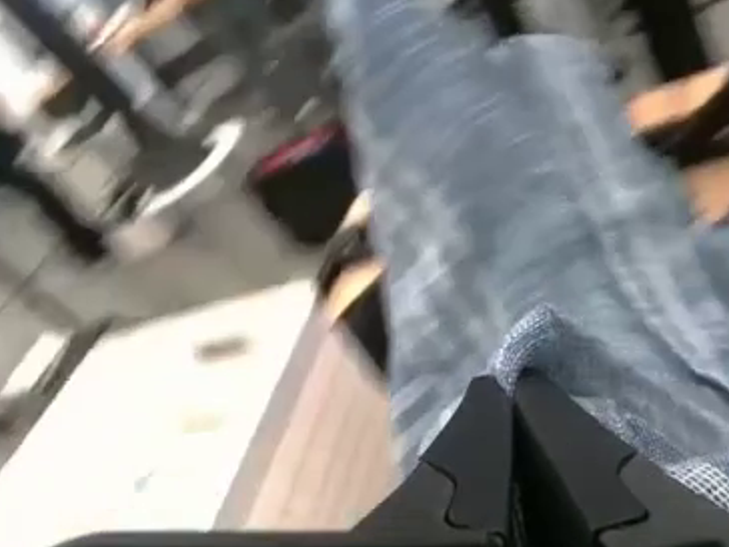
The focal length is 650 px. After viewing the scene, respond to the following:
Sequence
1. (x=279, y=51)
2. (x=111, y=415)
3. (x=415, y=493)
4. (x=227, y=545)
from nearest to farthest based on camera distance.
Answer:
(x=227, y=545), (x=415, y=493), (x=111, y=415), (x=279, y=51)

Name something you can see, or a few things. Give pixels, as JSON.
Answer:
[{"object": "striped shirt", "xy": [555, 349]}]

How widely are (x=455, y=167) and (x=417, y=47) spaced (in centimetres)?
5.9

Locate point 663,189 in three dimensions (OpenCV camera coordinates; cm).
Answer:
(9.6, -2.7, 19.9)

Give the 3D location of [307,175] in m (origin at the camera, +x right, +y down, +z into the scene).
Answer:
(-0.215, -0.382, 2.603)

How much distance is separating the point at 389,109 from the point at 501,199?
0.194 feet

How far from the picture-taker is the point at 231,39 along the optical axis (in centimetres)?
310.6

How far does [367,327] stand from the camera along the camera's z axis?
747mm

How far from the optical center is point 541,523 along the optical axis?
2.98 inches

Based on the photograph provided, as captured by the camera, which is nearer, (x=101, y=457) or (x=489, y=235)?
(x=489, y=235)

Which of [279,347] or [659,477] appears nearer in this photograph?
[659,477]

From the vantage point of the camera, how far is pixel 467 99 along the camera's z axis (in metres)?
0.227

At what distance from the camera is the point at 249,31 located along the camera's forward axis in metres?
3.048

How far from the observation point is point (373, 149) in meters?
0.233

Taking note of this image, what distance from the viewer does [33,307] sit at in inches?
135.91

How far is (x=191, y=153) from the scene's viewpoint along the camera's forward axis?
213.0 centimetres

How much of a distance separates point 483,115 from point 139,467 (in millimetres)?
522

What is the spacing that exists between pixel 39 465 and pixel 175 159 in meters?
1.660
